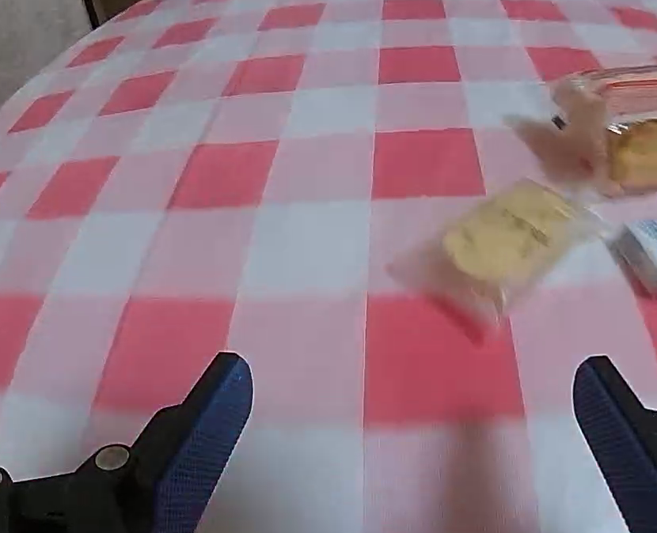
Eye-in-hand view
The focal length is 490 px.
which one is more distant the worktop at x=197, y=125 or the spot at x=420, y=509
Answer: The worktop at x=197, y=125 is more distant.
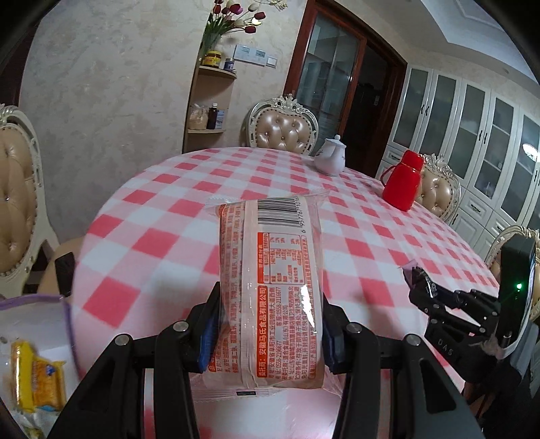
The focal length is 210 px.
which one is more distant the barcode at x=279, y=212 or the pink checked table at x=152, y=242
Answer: The pink checked table is more distant.
